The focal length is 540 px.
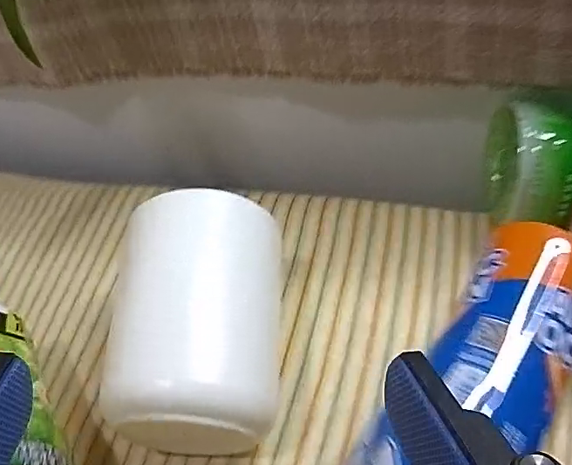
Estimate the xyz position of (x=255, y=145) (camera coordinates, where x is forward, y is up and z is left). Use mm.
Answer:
(336, 55, 19)

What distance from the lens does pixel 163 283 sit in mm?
199

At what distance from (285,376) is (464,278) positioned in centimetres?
10.3

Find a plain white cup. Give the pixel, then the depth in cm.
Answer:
(192, 319), 19.0 cm

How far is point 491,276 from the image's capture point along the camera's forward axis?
0.202 metres

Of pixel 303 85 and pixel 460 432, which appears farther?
pixel 303 85

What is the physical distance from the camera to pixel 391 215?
0.296 m

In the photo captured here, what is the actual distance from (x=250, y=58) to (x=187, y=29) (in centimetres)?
3.8

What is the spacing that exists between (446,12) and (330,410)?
192 mm

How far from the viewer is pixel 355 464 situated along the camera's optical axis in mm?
177

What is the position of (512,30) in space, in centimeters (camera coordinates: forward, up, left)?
(23.2, 9.6, -11.3)

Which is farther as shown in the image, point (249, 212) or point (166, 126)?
point (166, 126)

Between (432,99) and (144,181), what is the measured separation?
0.702ft

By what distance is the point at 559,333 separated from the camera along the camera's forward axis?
0.587 ft

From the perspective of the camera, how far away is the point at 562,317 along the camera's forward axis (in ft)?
0.594

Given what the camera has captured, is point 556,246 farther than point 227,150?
No

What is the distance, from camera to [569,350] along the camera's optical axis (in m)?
0.180

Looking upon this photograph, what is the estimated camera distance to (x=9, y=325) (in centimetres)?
21.6
